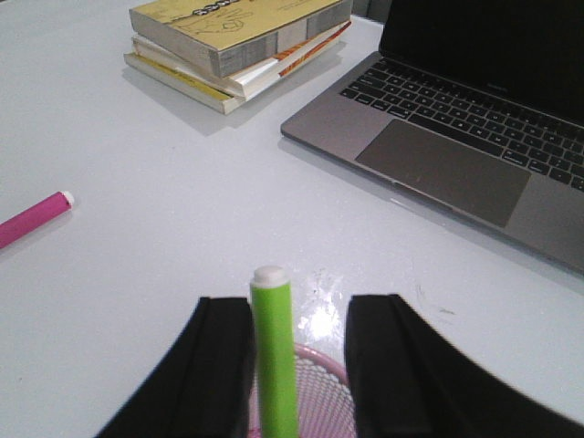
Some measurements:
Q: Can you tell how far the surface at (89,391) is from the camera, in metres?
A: Around 0.266 m.
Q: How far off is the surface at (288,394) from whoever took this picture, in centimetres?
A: Around 11.9 cm.
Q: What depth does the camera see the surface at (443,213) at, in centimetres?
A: Around 38.2 cm.
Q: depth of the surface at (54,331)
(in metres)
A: Around 0.291 m.
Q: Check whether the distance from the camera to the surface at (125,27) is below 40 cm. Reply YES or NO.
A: NO.
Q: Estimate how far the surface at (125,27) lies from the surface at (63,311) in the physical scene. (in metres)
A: Around 0.420 m.
